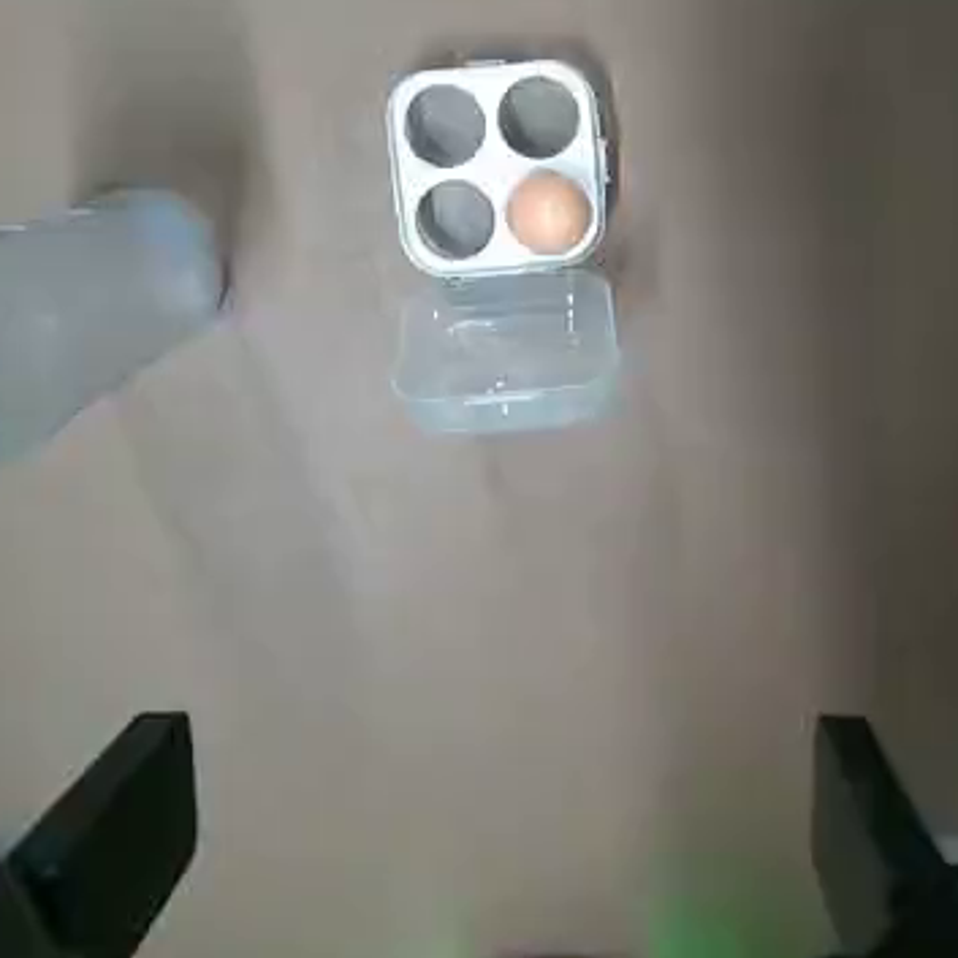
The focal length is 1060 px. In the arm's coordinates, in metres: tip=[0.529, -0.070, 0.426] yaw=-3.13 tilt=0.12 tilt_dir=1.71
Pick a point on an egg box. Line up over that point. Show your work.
Egg box: pixel (492, 164)
Going straight down, the gripper lands at: (550, 306)
Error right in the image ~ -0.028 m
Error up in the image ~ 0.069 m
Image right, in the arm's axes = (cos(yaw), sin(yaw)) = (cos(-3.13), sin(-3.13)) = (-1.000, -0.012)
Image up, in the arm's axes = (-sin(yaw), cos(yaw)) = (0.012, -1.000)
Move = error right * image right + error up * image up = -0.028 * (-1.000, -0.012) + 0.069 * (0.012, -1.000) = (0.029, -0.069) m
Goal = tip + move = (0.529, -0.070) + (0.029, -0.069) = (0.558, -0.139) m
Distance to move = sqrt(0.029**2 + (-0.069)**2) = 0.075 m
Lined up to begin with (within 0.02 m)? 0.075 >= 0.02, so no
